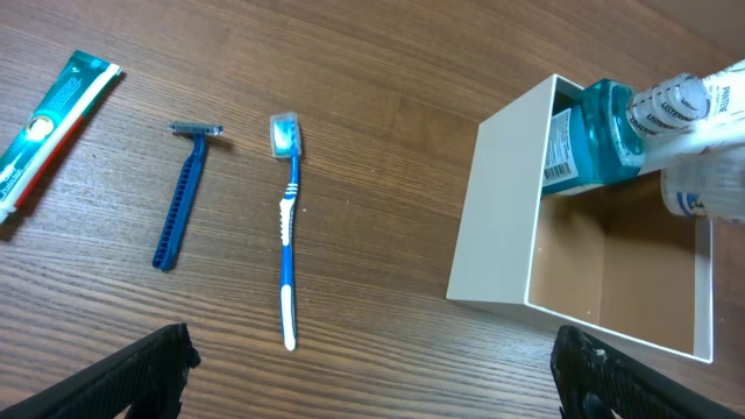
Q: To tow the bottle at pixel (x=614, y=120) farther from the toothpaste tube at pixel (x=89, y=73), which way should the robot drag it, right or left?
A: right
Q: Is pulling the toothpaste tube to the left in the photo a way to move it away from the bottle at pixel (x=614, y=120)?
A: yes
